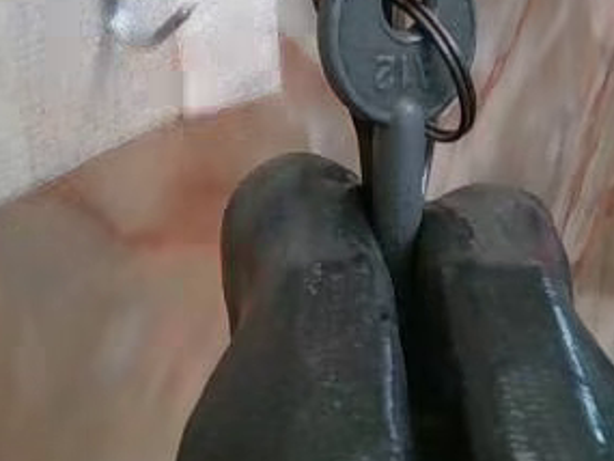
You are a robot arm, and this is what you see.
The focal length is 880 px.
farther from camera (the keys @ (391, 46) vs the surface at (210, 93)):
The surface at (210, 93).
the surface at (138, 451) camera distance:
0.180 m.
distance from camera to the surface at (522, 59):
0.340 m.
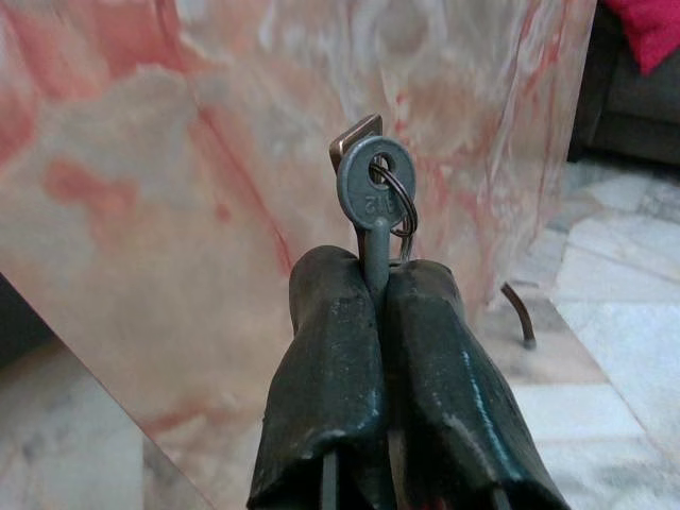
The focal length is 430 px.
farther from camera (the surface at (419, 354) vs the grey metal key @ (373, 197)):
The grey metal key @ (373, 197).
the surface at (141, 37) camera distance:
0.195 m.
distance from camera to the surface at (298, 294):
0.090 m.
